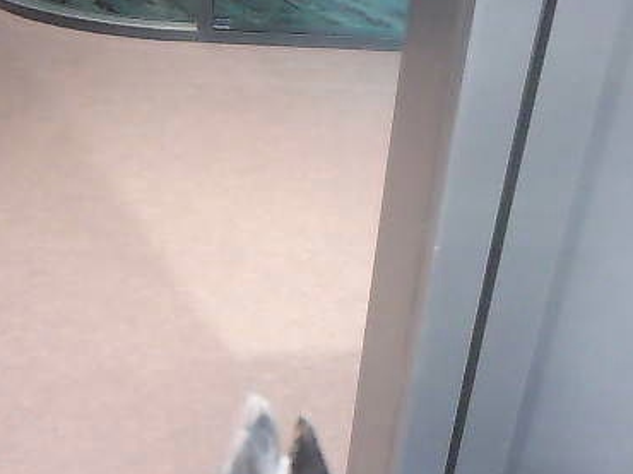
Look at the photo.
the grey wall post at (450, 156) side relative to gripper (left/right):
right
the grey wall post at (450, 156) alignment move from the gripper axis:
right by 0.04m / down by 0.06m
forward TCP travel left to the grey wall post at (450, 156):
0.17m
